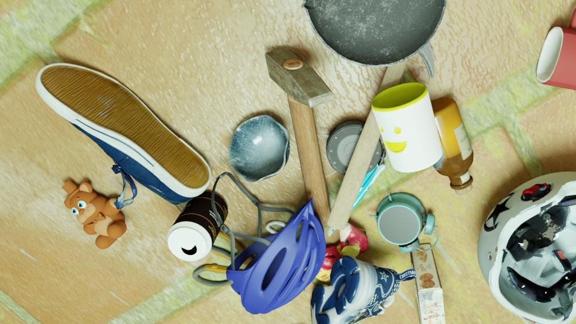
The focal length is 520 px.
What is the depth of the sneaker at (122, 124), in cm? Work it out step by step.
Opposite edges: (50, 63), (194, 196)
True size across the view ≈ 31.7 cm
Apparent size = √((194 - 50)² + (196 - 63)²) = 196 px
Distance from the camera = focal length × true size / apparent size = 520 × 31.7 / 196 = 84.1 cm
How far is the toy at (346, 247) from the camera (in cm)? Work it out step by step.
Opposite edges: (315, 278), (366, 235)
True size across the view ≈ 12.0 cm
Apparent size = √((366 - 315)² + (278 - 235)²) = 67 px
Distance from the camera = focal length × true size / apparent size = 520 × 12.0 / 67 = 93.1 cm
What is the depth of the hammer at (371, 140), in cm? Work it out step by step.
Opposite edges: (428, 42), (328, 220)
True size across the view ≈ 31.5 cm
Apparent size = √((428 - 328)² + (220 - 42)²) = 204 px
Distance from the camera = focal length × true size / apparent size = 520 × 31.5 / 204 = 80.3 cm
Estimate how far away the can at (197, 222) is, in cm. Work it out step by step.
Opposite edges: (211, 192), (179, 259)
True size across the view ≈ 12.4 cm
Apparent size = √((211 - 179)² + (259 - 192)²) = 74 px
Distance from the camera = focal length × true size / apparent size = 520 × 12.4 / 74 = 87.1 cm
